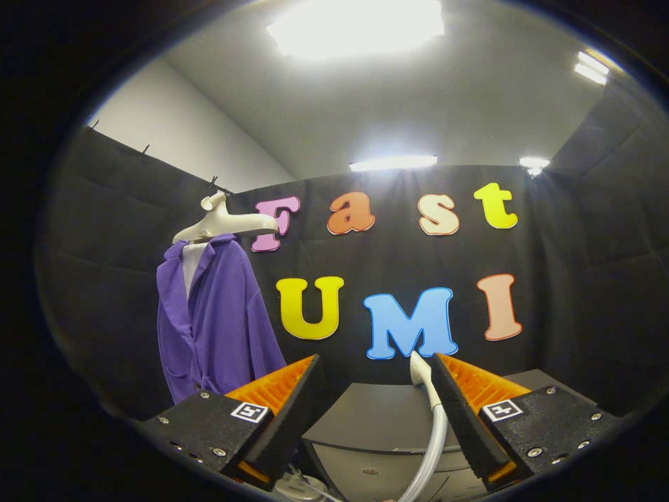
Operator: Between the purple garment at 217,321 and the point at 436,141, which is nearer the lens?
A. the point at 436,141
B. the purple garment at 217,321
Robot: B.
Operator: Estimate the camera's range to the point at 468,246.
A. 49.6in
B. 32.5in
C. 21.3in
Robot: B.
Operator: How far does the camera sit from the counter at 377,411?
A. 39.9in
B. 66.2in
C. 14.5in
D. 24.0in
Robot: C.
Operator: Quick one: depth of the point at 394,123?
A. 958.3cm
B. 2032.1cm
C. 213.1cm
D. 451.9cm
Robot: C.
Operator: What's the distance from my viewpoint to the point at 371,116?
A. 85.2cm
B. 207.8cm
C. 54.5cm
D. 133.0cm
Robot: B.
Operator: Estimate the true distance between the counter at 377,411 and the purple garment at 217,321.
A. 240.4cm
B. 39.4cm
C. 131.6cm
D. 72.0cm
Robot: B.
